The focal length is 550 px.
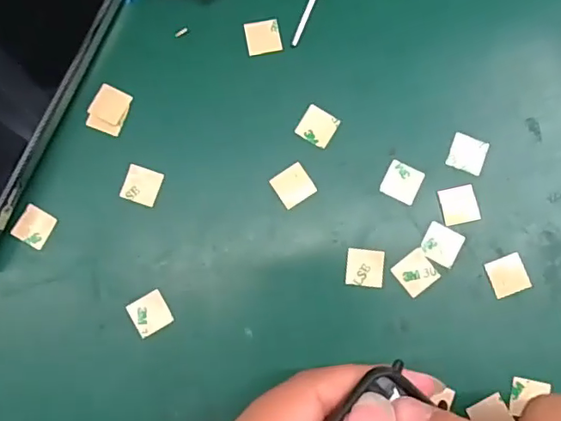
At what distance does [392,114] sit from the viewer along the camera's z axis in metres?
0.24

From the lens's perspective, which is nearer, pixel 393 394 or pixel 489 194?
pixel 393 394

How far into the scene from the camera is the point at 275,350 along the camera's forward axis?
0.23m

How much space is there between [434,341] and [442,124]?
0.306 feet

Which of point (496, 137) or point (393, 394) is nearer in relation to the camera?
point (393, 394)

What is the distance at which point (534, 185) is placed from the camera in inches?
9.38

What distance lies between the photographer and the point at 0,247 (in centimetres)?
23.4

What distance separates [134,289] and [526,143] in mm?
180

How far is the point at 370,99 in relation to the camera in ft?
0.80

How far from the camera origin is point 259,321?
23.1 centimetres

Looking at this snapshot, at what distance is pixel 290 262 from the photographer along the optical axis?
234 mm

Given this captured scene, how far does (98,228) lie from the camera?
0.782 ft

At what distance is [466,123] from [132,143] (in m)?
0.15

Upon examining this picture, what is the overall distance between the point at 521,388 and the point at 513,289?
0.04 meters

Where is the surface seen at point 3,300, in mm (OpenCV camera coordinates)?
(-119, 39, 235)

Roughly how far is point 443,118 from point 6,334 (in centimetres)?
21.0

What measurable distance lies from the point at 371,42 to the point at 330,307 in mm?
118

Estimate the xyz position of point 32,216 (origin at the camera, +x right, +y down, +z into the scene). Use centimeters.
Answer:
(-10.8, 0.2, 23.8)

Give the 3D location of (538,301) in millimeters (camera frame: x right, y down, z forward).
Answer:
(108, 38, 232)

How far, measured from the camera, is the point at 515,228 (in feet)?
0.77

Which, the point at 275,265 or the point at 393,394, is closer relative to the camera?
the point at 393,394
